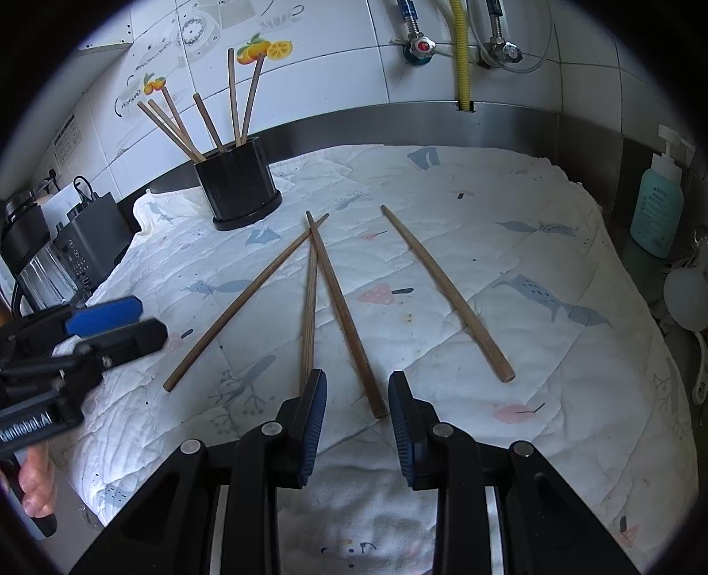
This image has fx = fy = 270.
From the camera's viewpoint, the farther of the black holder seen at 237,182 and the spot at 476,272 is the black holder seen at 237,182.
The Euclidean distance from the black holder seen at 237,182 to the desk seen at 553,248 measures 37.1 centimetres.
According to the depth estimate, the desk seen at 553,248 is 19.1 centimetres from the camera.
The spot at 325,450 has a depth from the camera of 11.7 centimetres.
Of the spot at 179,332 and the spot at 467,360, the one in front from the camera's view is the spot at 467,360.
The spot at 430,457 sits 6.9 centimetres from the camera.
